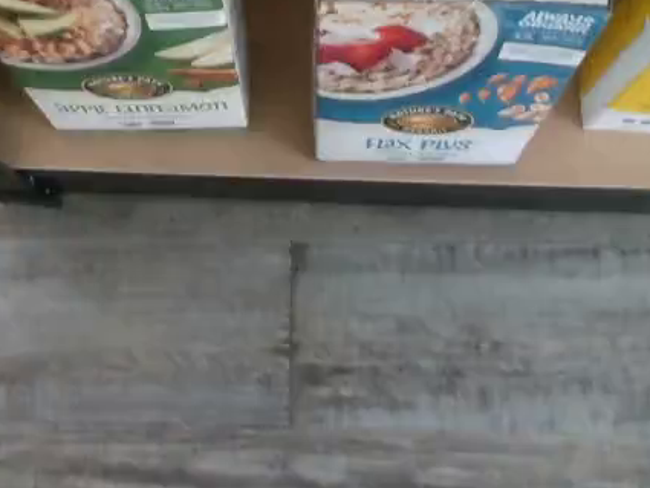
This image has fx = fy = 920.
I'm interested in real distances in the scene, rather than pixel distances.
From the spot at pixel (621,133), how far is the spot at pixel (61,196)? -> 0.388 m
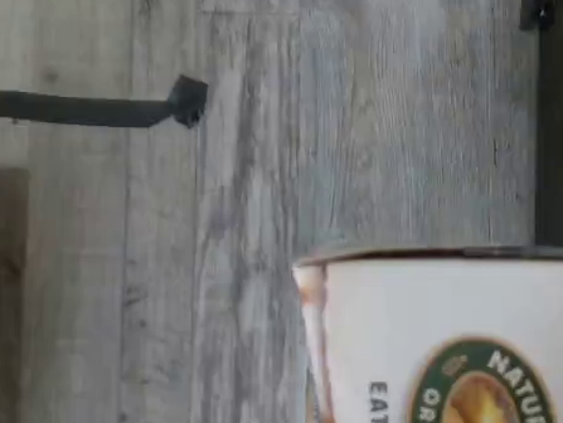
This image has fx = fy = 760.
From the spot at pixel (449,243), how far is the spot at pixel (20,265)? -> 0.290 m
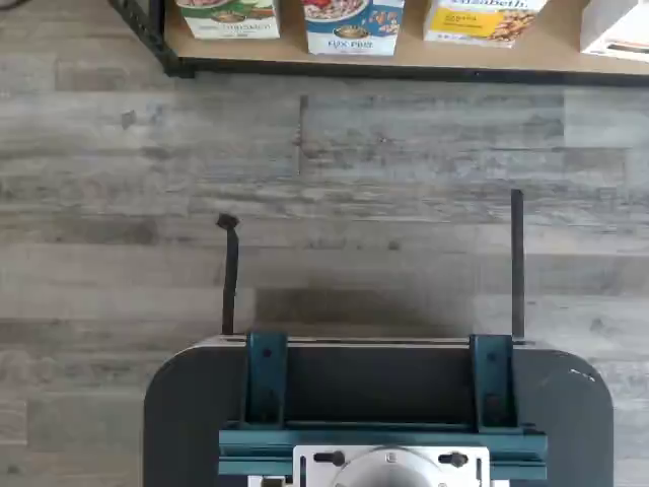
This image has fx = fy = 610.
From the spot at pixel (345,433), how far is the spot at pixel (236,115)? -> 0.598 m
